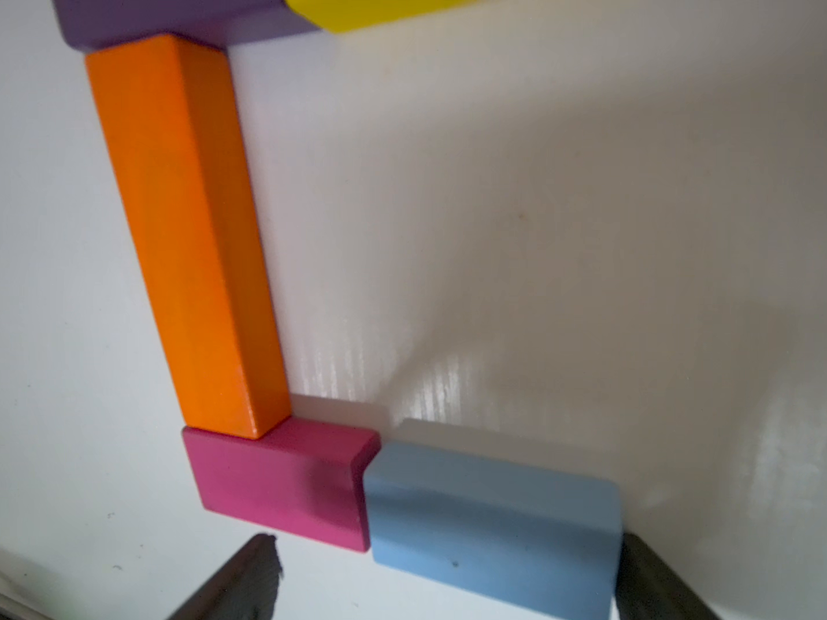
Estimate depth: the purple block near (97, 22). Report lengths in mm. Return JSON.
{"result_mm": 82}
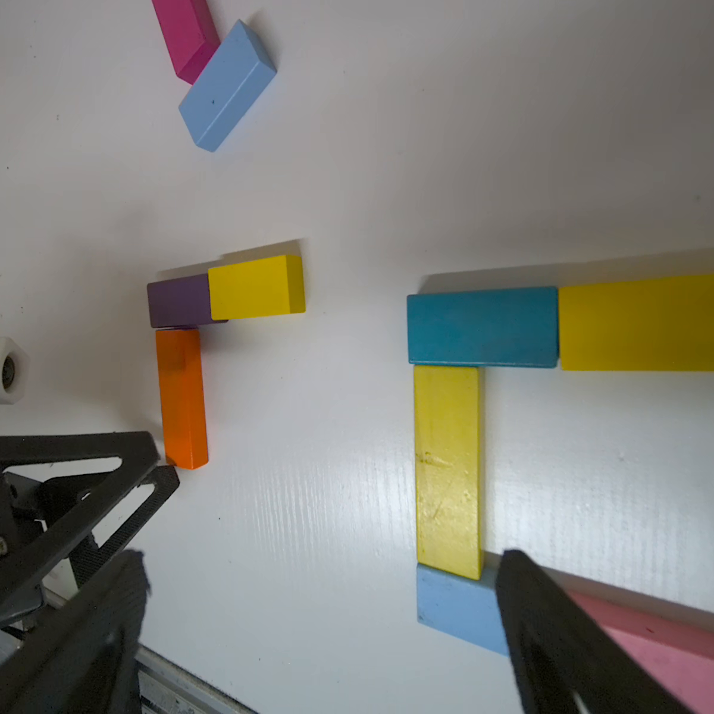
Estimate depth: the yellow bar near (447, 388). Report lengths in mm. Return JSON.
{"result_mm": 177}
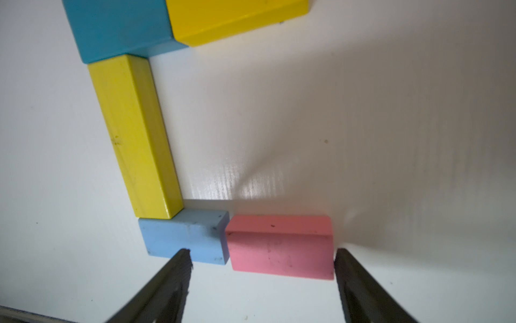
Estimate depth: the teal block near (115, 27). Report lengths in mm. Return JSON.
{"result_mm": 89}
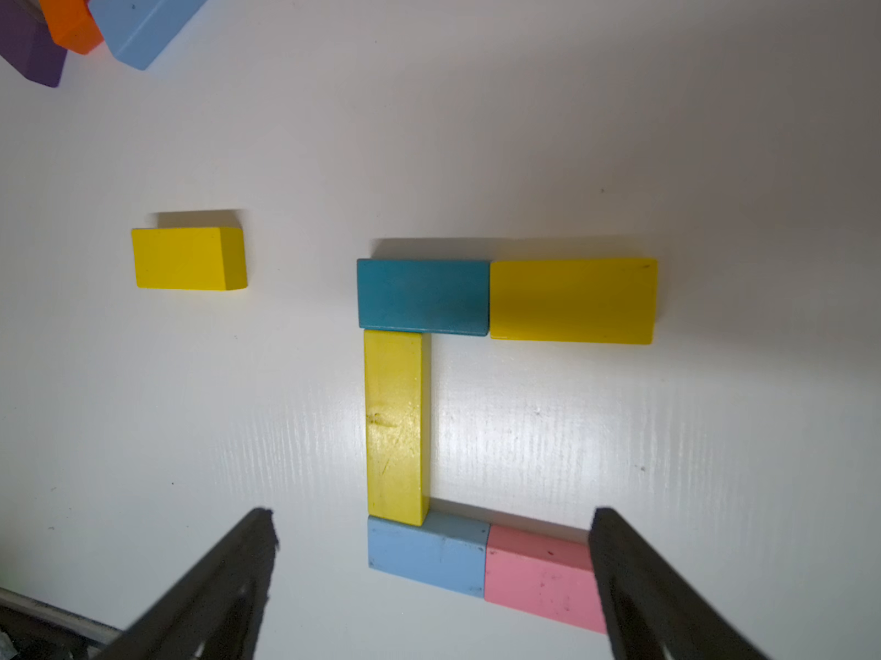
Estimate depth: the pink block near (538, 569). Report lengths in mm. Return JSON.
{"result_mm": 164}
